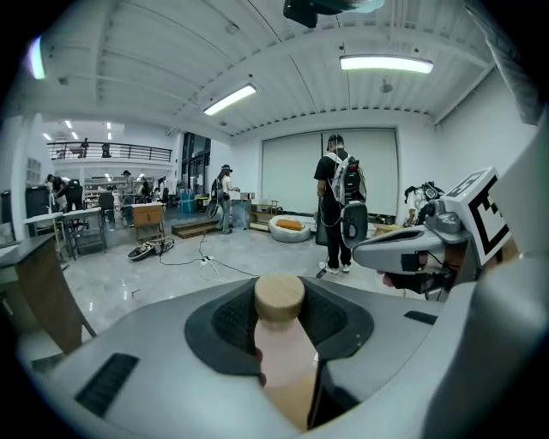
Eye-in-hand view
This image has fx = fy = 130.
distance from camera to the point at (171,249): 78in.
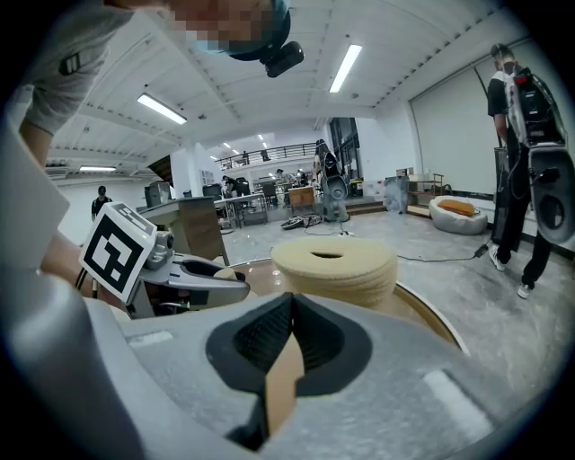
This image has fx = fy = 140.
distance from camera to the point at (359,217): 108in.
